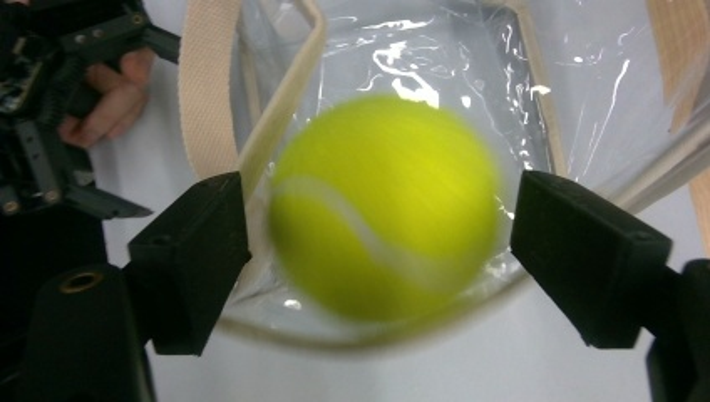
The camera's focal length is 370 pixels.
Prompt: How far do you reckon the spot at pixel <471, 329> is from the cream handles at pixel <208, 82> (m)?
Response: My estimate is 0.269 metres.

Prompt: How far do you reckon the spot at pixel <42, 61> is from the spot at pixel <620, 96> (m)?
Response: My estimate is 0.416 metres.

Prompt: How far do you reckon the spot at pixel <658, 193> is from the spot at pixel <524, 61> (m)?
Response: My estimate is 0.170 metres.

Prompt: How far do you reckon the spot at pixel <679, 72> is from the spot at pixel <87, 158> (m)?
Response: My estimate is 0.468 metres.

